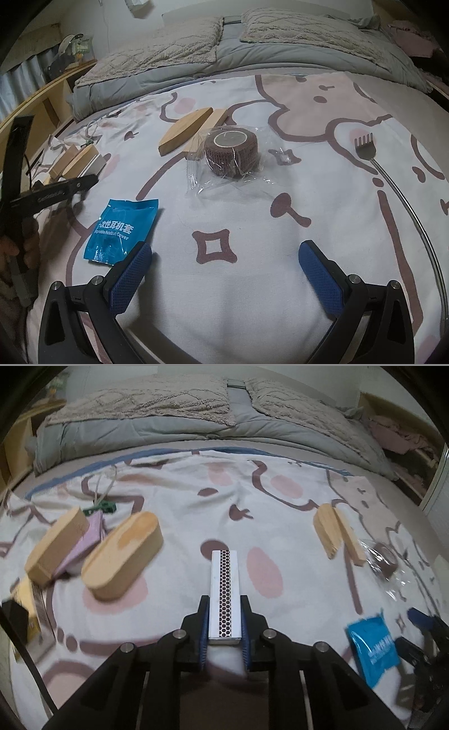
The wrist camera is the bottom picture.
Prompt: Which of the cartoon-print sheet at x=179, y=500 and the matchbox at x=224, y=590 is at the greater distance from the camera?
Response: The more distant is the cartoon-print sheet.

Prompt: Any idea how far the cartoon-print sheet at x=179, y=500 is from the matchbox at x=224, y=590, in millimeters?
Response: I get 116 mm.

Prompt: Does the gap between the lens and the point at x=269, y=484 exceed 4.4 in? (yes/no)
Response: Yes.

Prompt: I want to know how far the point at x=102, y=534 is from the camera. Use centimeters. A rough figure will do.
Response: Roughly 13 cm.

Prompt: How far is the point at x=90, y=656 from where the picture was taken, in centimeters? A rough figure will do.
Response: I'd say 8 cm.

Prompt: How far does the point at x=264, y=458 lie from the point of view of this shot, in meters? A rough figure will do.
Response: Approximately 0.25 m.

